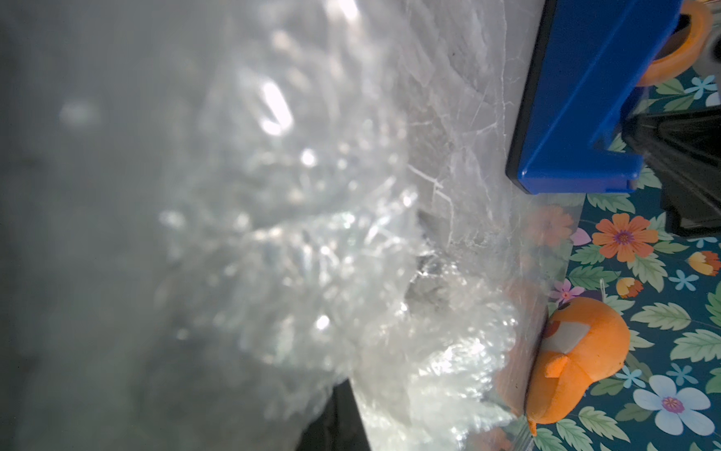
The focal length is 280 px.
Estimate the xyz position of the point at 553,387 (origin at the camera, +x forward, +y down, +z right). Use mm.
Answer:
(459, 241, 306)

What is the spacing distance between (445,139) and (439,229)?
0.140ft

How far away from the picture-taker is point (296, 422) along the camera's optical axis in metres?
0.075

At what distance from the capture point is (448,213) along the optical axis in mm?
151

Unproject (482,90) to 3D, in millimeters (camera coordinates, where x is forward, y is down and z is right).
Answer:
(157, -70, 67)

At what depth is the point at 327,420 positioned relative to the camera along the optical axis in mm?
71

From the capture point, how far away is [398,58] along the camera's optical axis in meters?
0.103

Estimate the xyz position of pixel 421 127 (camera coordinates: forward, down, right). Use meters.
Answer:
(0.120, -0.039, 0.026)

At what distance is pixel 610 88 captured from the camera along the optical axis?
180 millimetres

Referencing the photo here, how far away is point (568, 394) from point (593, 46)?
0.481 m

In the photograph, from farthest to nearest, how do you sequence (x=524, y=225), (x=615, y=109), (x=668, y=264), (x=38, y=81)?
(x=668, y=264) > (x=524, y=225) > (x=615, y=109) > (x=38, y=81)

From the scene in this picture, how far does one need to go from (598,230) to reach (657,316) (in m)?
0.167

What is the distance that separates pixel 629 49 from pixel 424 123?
0.508 feet

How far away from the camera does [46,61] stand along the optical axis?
0.045 m

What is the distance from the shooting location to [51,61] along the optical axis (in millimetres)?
46

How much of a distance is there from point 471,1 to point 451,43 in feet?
0.084

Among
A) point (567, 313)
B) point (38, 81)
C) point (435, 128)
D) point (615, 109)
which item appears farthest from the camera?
point (567, 313)

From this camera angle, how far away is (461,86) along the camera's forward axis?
139mm

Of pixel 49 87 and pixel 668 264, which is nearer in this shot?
pixel 49 87

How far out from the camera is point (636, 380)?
555mm

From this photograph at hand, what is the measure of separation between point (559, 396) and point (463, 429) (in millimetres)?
466

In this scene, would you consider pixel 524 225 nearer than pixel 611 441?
Yes

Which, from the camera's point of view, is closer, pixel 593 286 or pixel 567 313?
pixel 567 313
